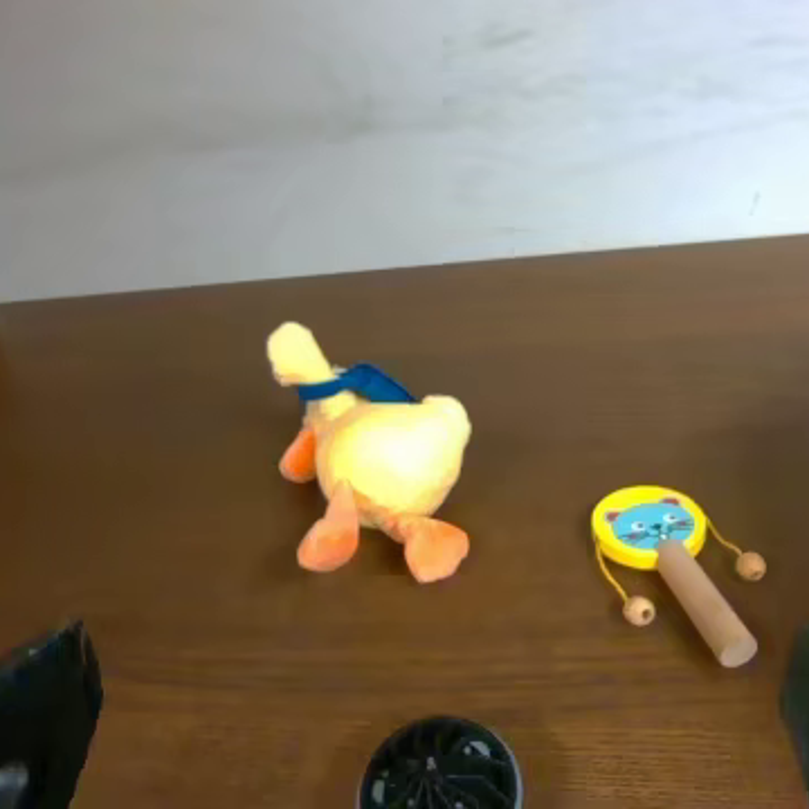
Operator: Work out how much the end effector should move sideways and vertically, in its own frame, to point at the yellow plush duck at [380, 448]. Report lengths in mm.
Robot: left: 30, down: 92
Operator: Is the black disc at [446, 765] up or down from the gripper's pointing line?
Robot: down
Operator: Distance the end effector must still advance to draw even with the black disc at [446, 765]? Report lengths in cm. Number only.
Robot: 8.9
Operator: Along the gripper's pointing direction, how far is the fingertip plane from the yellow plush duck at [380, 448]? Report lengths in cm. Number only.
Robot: 22.2
